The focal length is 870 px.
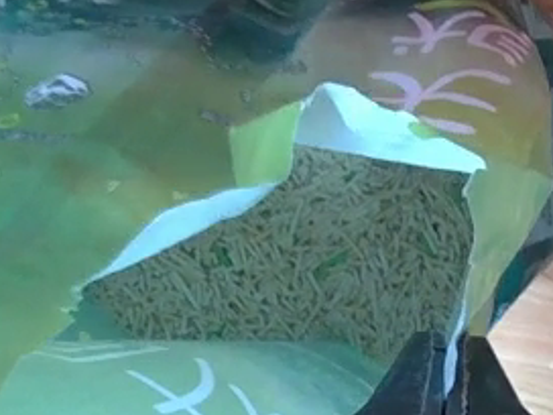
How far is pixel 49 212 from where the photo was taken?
6.94 inches

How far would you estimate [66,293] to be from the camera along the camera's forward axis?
0.163 metres

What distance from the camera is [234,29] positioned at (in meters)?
0.253

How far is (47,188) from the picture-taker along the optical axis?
183 millimetres

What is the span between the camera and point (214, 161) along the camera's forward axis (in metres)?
0.196

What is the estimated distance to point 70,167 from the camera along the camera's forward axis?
18.8 centimetres

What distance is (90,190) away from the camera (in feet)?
0.600

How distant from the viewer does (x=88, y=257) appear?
0.171 m

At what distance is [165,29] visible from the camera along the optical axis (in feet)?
0.824
